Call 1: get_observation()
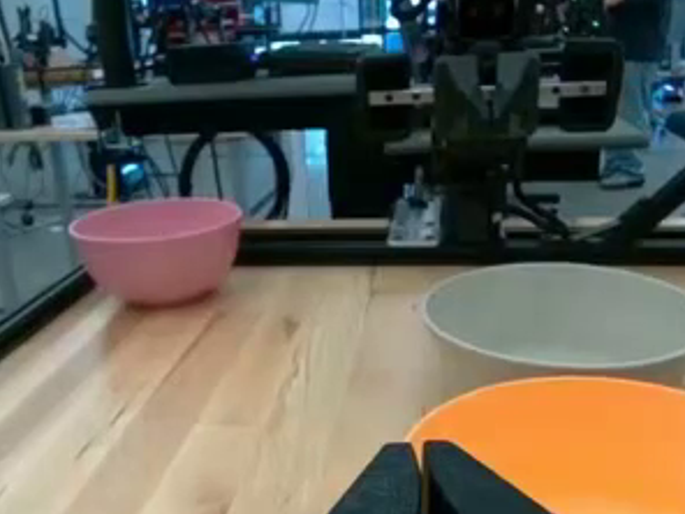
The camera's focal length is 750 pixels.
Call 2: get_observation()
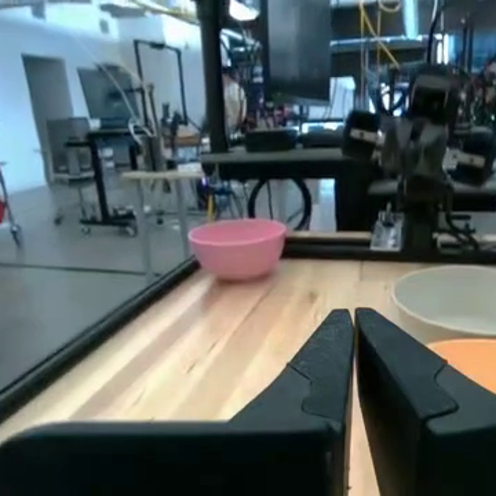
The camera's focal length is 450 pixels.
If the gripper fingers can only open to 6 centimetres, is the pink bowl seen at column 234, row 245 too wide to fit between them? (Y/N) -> Y
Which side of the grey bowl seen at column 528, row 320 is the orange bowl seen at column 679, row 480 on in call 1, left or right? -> right
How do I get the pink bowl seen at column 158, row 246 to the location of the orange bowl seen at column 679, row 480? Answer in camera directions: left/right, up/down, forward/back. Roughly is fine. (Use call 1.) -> 31 centimetres to the right; 14 centimetres down; 27 centimetres back
